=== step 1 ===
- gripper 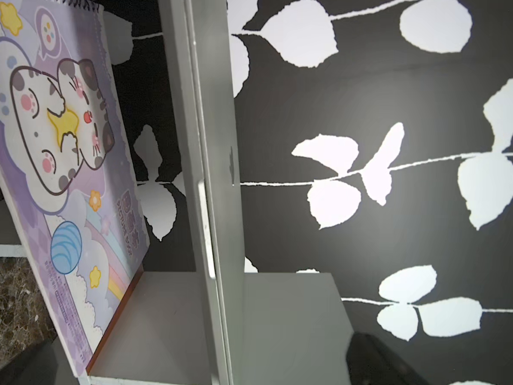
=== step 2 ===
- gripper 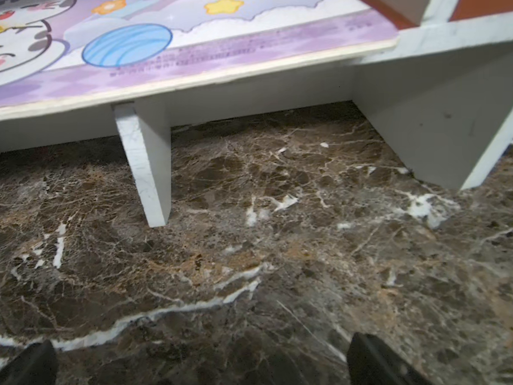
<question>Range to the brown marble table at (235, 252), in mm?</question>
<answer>About 200 millimetres</answer>
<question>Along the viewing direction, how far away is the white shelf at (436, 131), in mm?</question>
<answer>About 217 millimetres</answer>
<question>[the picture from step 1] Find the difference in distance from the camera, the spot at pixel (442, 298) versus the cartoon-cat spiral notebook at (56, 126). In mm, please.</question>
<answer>About 346 millimetres</answer>
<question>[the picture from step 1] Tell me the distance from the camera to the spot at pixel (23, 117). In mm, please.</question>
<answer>About 170 millimetres</answer>
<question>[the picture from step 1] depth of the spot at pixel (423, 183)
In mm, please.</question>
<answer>About 496 millimetres</answer>
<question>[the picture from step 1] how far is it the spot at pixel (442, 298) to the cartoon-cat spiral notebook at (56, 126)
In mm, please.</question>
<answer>About 607 millimetres</answer>
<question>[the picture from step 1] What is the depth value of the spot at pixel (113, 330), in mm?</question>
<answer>About 281 millimetres</answer>
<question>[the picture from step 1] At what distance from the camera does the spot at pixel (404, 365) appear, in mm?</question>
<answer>About 88 millimetres</answer>
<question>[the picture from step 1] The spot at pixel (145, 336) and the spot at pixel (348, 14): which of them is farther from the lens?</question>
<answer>The spot at pixel (348, 14)</answer>
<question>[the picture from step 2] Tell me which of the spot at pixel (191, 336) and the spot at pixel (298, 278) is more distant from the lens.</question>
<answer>The spot at pixel (298, 278)</answer>
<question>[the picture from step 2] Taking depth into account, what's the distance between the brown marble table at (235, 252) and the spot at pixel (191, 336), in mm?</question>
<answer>About 58 millimetres</answer>
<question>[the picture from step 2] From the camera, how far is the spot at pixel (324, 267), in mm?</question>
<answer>About 197 millimetres</answer>
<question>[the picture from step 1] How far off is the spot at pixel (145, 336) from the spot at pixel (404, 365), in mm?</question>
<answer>About 259 millimetres</answer>
